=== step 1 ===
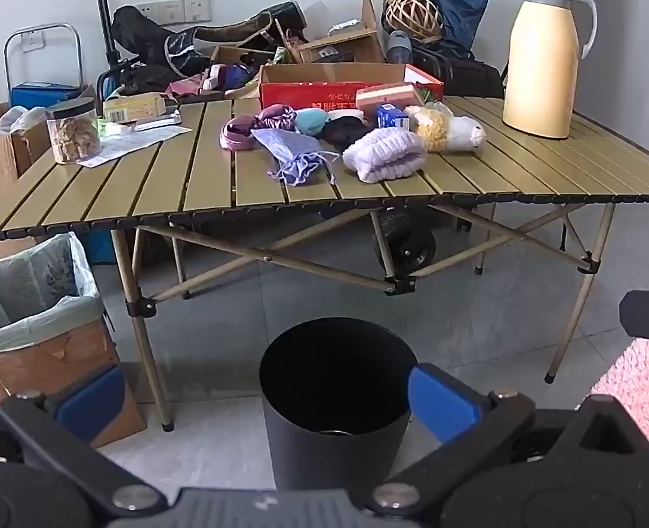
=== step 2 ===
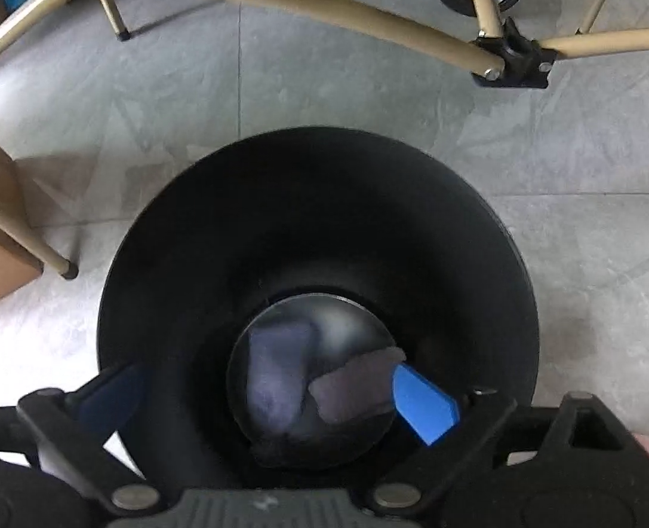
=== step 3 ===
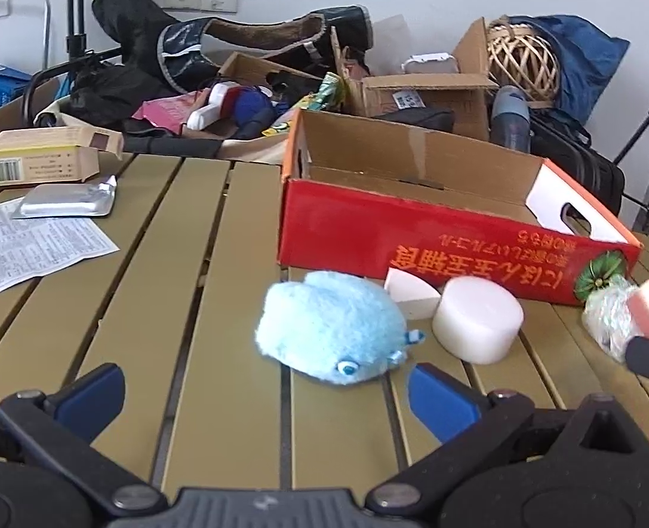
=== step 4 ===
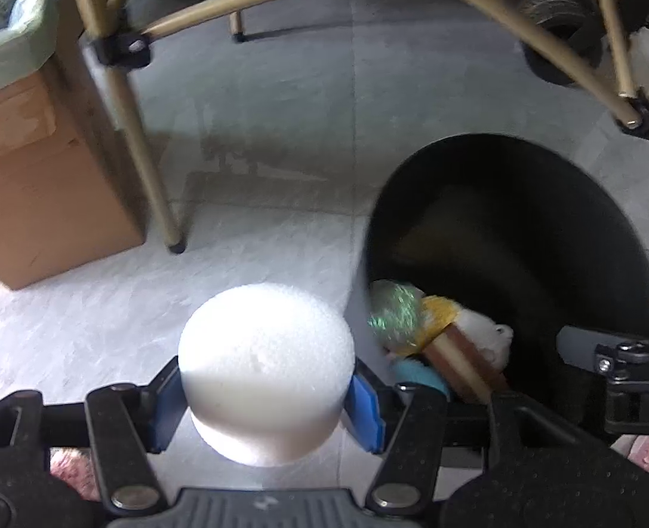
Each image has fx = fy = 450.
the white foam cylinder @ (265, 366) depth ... 0.127 metres.
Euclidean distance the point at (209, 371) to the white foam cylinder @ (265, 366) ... 0.017 metres.
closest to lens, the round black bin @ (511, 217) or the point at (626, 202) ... The round black bin @ (511, 217).
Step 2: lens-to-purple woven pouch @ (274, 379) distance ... 0.444 metres.
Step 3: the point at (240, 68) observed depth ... 0.806 metres.
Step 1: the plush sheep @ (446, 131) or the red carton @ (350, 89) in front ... The plush sheep.
